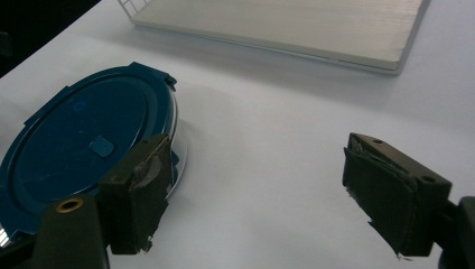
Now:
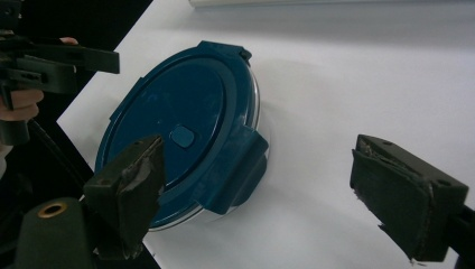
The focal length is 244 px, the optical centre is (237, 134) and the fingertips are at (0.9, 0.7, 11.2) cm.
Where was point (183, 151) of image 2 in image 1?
[101, 160]
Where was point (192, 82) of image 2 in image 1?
[116, 98]
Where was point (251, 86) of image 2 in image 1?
[171, 109]
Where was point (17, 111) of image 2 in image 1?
out of view
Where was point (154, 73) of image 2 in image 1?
[81, 84]
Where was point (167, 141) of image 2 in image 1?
[87, 150]
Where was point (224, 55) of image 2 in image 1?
[152, 78]
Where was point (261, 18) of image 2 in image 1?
[193, 47]
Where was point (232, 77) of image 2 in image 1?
[155, 99]
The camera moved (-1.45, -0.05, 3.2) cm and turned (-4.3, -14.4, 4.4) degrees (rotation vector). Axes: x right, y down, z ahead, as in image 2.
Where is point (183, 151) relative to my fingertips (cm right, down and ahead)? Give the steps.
In image 1: (101, 160)
Lens distortion: small
Without the rotation = (101, 160) rotated by (4.3, 14.4, -4.4) degrees = (175, 147)
Parallax in x = 175 - 183 = -8 px, too small to triangulate
Depth: about 15.3 cm
Right of the camera = (x - centre x) * depth / focal length = (183 - 237) * 15.3 / 244 = -3.4 cm
Down from the camera = (y - centre y) * depth / focal length = (151 - 134) * 15.3 / 244 = 1.1 cm
From the fingertips = (right, down, depth) - fingertips = (-3.4, 1.1, 15.3) - (0.9, 0.7, 11.2) = (-4.3, 0.4, 4.1) cm
Between the fingers? no
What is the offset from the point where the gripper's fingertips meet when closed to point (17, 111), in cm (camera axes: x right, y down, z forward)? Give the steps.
In image 1: out of view, so can't triangulate
Depth: about 24.4 cm
Right of the camera: about -22.2 cm
Down from the camera: about -2.3 cm
From the fingertips = (right, down, depth) - fingertips = (-22.2, -2.3, 24.4) - (0.9, 0.7, 11.2) = (-23.1, -3.0, 13.2) cm
Between the fingers? no
